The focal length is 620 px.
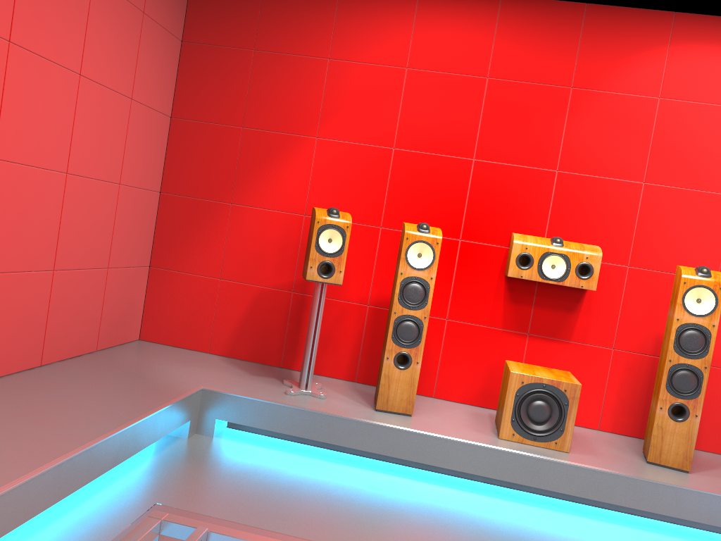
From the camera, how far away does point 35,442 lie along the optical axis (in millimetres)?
2264

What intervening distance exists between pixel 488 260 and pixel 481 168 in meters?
0.57

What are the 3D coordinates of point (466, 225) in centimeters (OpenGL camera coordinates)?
(65, 28, -385)

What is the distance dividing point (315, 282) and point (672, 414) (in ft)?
6.47

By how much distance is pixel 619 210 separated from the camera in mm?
3702

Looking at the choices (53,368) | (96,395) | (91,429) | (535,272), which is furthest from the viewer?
(535,272)

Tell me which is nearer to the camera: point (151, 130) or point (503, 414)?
point (503, 414)

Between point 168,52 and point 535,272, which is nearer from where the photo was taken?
point 535,272

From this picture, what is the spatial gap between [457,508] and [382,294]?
144 centimetres

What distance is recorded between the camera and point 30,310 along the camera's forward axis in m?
3.07

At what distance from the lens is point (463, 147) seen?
3834mm

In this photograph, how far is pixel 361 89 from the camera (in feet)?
12.9

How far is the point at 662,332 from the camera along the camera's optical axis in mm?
3683

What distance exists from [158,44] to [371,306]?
208 centimetres

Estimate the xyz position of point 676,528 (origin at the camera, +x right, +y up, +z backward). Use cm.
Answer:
(156, -127, -308)

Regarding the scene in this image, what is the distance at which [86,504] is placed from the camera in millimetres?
2377

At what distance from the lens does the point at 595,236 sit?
3728 mm

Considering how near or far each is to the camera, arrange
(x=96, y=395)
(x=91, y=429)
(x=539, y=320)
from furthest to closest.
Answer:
1. (x=539, y=320)
2. (x=96, y=395)
3. (x=91, y=429)

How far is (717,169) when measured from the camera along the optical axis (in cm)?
361

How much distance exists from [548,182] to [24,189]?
2830 mm

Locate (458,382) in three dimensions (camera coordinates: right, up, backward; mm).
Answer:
(610, -698, -3879)

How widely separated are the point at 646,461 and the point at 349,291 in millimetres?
1922
